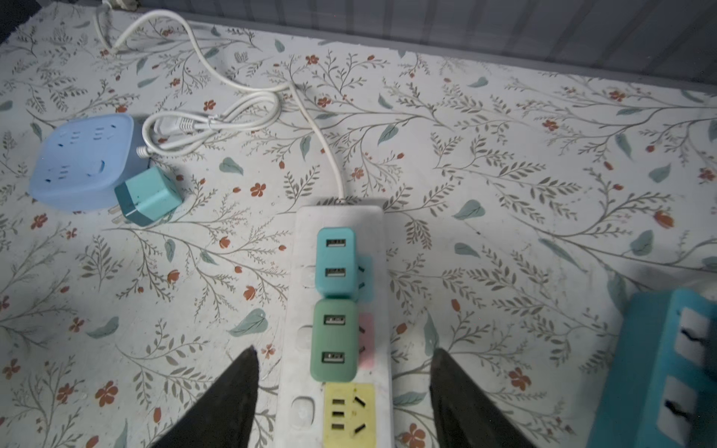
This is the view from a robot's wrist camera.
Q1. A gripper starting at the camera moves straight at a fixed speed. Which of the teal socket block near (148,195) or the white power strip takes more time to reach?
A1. the teal socket block

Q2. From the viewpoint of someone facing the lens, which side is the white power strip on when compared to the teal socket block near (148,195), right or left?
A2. left

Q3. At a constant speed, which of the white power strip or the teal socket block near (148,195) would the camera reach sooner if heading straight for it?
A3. the white power strip

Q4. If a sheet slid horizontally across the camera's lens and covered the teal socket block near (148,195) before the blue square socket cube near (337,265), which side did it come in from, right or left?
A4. left

